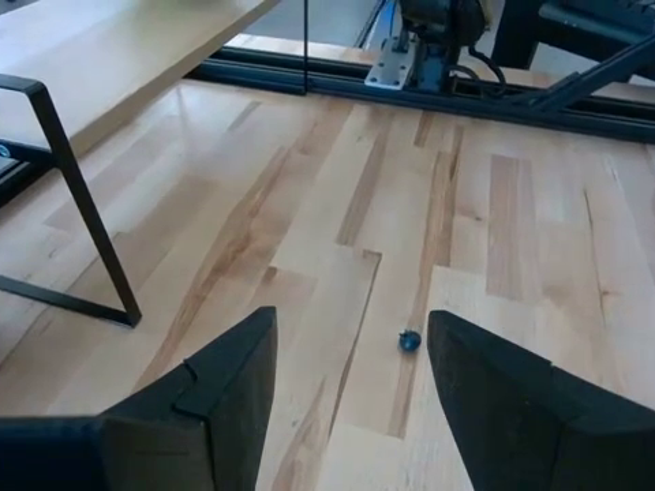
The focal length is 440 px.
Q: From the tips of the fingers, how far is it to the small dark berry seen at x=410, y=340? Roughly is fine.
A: 216 millimeters
